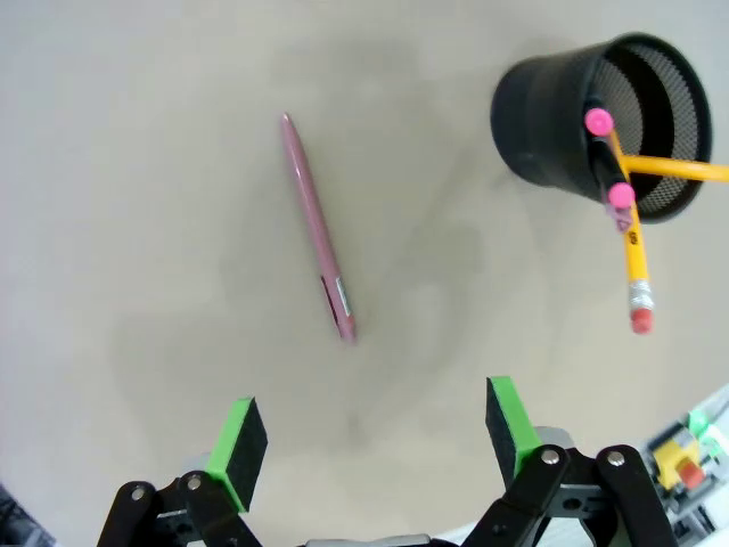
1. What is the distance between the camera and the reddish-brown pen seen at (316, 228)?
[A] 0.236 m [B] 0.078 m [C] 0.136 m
[A]
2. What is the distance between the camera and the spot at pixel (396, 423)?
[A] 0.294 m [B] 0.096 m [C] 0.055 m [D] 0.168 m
[A]
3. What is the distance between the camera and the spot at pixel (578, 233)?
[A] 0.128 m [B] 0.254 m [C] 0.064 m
[B]
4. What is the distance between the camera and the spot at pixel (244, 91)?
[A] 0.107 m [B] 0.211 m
[B]
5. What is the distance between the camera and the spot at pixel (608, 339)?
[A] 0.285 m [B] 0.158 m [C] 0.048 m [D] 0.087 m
[A]
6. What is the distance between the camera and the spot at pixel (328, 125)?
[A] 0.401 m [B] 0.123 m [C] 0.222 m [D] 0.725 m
[C]
